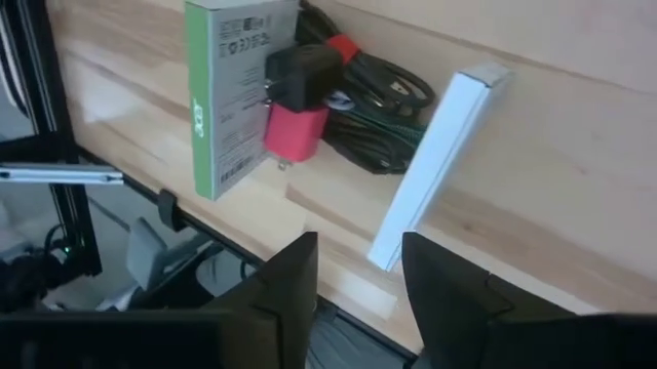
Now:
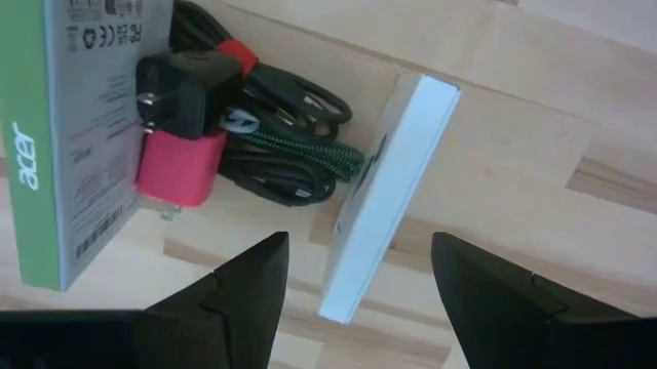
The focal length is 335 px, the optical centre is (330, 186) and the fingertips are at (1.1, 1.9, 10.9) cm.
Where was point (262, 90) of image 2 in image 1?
[356, 77]
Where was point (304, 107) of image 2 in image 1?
[388, 92]
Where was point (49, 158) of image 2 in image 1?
[208, 118]
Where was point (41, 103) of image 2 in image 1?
[205, 87]
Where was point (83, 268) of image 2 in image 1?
[225, 190]
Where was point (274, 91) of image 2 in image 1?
[366, 78]
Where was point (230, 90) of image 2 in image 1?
[330, 76]
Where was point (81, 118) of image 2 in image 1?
[226, 95]
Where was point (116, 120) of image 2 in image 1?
[249, 97]
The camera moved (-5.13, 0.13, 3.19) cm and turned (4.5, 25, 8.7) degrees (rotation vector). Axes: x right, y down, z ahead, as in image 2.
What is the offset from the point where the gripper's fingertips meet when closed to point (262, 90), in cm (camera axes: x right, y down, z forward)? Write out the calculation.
Match in image 1: (356, 77)
Lens distortion: small
Without the rotation = (356, 77) rotated by (-4.5, -25, -8.7) degrees = (190, 108)
Disparity in x = 190 - 262 = -72 px
Pixels from centre = 190 - 330 = -140 px
Depth = (focal length × move right - pixels from centre × move ahead) / disparity = (335 × (-5.13) - (-140) × 3.19) / (-72) = (-1718.55 - (-446.6)) / (-72) = -1271.95 / (-72) = 17.7 cm
Right of the camera = (x - centre x) × depth / focal length = (262 - 330) × 17.7 / 335 = -3.6 cm
Down from the camera = (y - centre y) × depth / focal length = (90 - 186) × 17.7 / 335 = -5.1 cm
From the fingertips = (right, down, depth) - fingertips = (-3.6, -5.1, 17.7) - (1.1, 1.9, 10.9) = (-4.7, -7.0, 6.8) cm
Would closing now pinch that exact spot? no
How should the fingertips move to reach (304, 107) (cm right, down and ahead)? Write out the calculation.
Match in image 1: (388, 92)
Lens distortion: small
Without the rotation = (388, 92) rotated by (-4.5, -25, -8.7) degrees = (227, 121)
Disparity in x = 227 - 304 = -77 px
Pixels from centre = 227 - 330 = -103 px
Depth = (focal length × move right - pixels from centre × move ahead) / disparity = (335 × (-5.13) - (-103) × 3.19) / (-77) = (-1718.55 - (-328.57)) / (-77) = -1389.98 / (-77) = 18.1 cm
Right of the camera = (x - centre x) × depth / focal length = (304 - 330) × 18.1 / 335 = -1.4 cm
Down from the camera = (y - centre y) × depth / focal length = (107 - 186) × 18.1 / 335 = -4.3 cm
From the fingertips = (right, down, depth) - fingertips = (-1.4, -4.3, 18.1) - (1.1, 1.9, 10.9) = (-2.5, -6.2, 7.2) cm
Would closing now pinch that exact spot? no
